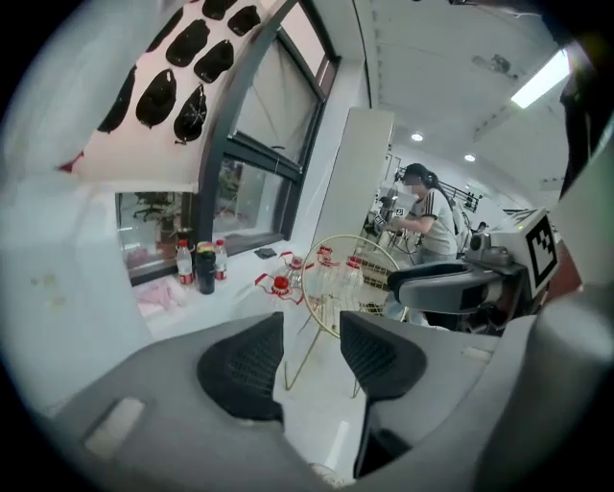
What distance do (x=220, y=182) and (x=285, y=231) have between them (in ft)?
2.843

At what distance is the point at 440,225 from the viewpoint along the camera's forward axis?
80.8 cm

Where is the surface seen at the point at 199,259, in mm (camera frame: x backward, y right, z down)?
(-512, -451, 75)

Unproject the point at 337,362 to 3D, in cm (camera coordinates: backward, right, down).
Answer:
(-74.5, 18.1, 76.2)

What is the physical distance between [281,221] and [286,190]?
32.5cm

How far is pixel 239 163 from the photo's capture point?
0.806 meters

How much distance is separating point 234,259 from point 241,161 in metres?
0.627

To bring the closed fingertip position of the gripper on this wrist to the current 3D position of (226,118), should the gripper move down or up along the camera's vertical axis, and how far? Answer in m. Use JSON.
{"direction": "up", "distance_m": 0.644}

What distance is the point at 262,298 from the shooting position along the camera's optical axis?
1.925ft

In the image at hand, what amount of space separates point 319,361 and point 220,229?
1.062m

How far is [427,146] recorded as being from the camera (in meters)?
3.225

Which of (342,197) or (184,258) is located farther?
(342,197)

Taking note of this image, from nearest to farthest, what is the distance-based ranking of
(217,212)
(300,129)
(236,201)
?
(217,212) → (236,201) → (300,129)

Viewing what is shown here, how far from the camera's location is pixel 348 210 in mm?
1260

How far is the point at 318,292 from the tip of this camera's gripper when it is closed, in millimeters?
942

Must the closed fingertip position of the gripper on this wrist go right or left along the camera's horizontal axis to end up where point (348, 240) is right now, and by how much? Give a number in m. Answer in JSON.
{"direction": "right", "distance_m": 0.363}

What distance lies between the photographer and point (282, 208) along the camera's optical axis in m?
1.446

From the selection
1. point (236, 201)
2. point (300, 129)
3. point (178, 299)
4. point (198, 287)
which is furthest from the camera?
point (300, 129)

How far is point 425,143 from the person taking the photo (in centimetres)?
321.7

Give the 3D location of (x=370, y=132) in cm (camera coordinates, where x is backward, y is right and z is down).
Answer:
(-104.4, 55.2, -97.2)

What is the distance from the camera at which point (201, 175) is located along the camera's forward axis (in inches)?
21.91

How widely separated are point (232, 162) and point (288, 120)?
1.812ft

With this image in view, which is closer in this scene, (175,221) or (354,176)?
(175,221)

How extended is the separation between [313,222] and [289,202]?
1.072ft

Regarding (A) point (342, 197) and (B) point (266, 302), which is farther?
(A) point (342, 197)

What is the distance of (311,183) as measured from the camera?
135.1 cm

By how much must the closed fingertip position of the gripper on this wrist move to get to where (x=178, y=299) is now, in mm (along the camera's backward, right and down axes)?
(-347, -544, 186)
